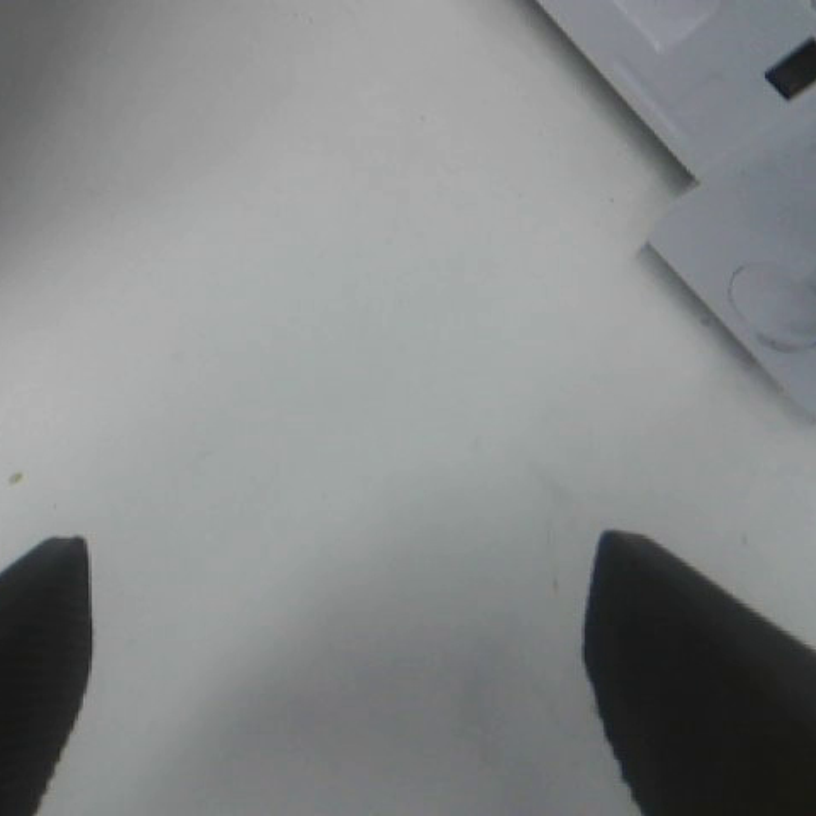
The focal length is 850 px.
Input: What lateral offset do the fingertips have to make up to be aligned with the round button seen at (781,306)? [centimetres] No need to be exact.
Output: 15 centimetres to the right.
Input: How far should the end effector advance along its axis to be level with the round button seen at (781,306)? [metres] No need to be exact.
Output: 0.17 metres.
